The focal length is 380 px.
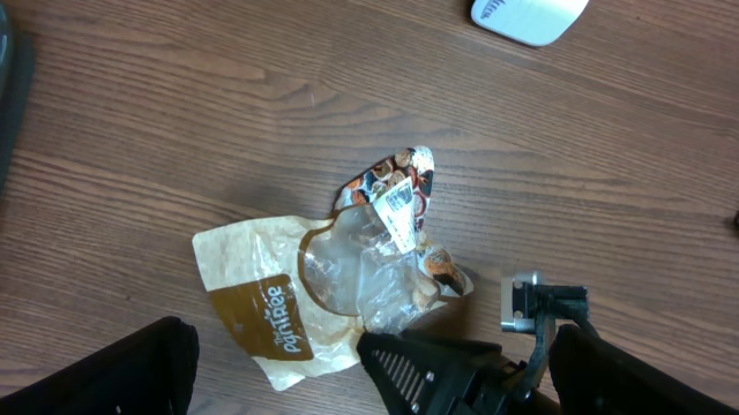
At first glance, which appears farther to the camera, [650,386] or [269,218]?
[269,218]

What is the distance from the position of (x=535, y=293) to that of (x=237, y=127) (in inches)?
10.57

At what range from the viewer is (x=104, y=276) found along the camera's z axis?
0.994ft

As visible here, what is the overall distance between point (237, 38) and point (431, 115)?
0.188 meters

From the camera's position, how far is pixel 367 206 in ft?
1.023

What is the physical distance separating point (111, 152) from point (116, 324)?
0.142 metres

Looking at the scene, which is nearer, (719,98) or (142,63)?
(142,63)

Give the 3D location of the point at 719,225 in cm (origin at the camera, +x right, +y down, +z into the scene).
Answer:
(36.9, 1.8, 39.4)

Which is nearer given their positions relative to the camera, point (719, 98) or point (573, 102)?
point (573, 102)

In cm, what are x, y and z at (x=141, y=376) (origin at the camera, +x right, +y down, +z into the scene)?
(-4.8, 3.5, 7.7)

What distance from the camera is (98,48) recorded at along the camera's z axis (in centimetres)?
31.4

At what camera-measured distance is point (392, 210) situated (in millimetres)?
305

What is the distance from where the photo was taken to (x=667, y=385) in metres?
0.064

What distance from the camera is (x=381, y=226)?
1.004 feet

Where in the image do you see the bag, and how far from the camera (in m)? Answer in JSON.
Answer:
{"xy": [303, 293], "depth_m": 0.293}

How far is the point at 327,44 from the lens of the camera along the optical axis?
344 mm

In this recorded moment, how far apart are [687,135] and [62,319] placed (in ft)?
2.021

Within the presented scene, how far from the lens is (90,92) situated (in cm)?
31.1
